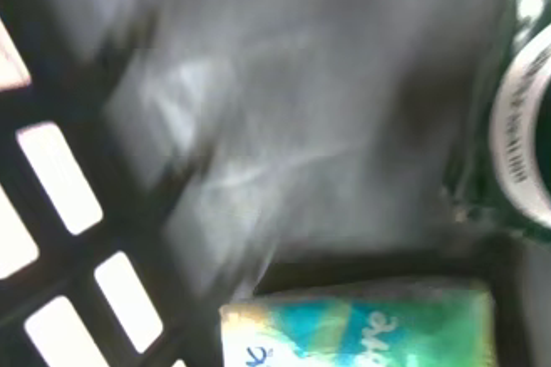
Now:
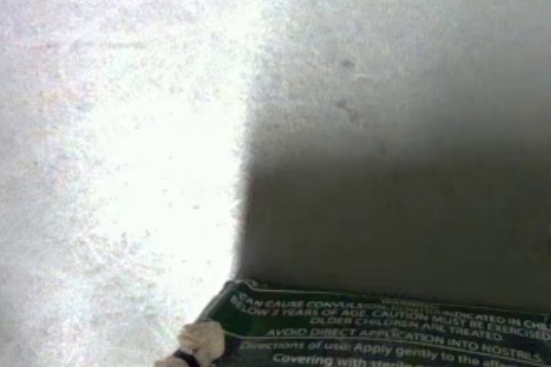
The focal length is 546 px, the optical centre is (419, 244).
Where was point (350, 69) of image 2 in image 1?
out of view
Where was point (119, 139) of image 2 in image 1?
out of view
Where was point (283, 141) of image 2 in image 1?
out of view
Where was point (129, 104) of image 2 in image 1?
out of view
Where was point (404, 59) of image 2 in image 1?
out of view
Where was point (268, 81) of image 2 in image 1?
out of view
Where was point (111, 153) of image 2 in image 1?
out of view
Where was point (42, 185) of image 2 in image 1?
out of view
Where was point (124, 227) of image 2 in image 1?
out of view
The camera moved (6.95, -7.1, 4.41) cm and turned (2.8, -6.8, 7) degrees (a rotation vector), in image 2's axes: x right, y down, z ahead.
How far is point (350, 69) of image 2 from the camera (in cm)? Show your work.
Match in image 1: out of view, so can't triangulate
Depth ~ 7.4 cm
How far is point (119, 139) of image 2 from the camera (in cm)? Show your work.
Match in image 1: out of view, so can't triangulate
Depth ~ 8.0 cm
